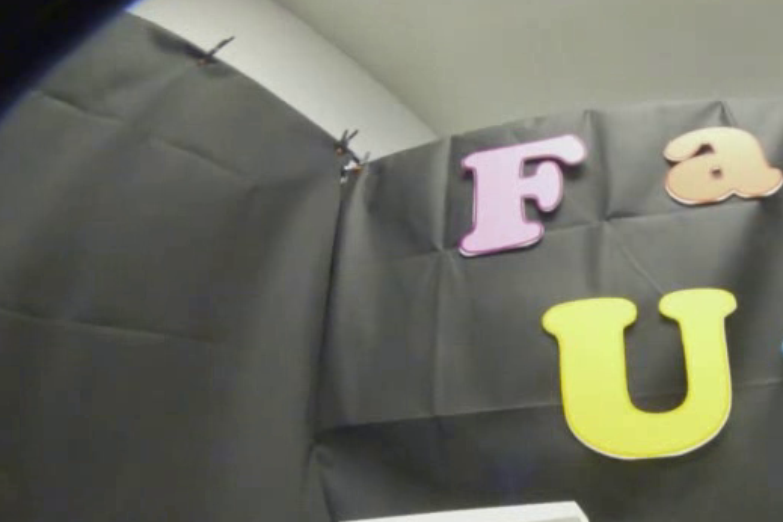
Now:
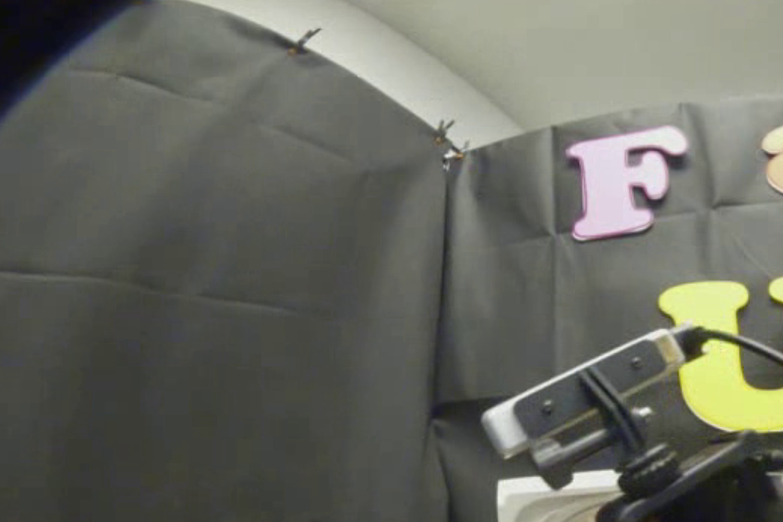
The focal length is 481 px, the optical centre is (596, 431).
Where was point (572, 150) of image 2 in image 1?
[467, 160]
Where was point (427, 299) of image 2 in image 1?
[311, 318]
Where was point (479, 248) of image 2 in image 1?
[365, 264]
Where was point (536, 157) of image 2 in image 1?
[432, 169]
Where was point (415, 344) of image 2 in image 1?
[297, 367]
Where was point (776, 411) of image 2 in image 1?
[664, 434]
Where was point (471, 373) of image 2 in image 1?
[351, 397]
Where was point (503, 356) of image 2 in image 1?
[383, 380]
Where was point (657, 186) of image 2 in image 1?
[549, 197]
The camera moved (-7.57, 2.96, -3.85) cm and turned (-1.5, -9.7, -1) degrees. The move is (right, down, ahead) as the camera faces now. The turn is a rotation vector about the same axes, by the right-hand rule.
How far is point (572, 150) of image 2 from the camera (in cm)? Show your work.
Same point in image 1: (467, 160)
Lens distortion: too large to triangulate
Estimated depth ≈ 105.6 cm
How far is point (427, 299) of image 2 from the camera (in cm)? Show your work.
Same point in image 1: (311, 318)
Lens distortion: too large to triangulate
Estimated depth ≈ 105.5 cm
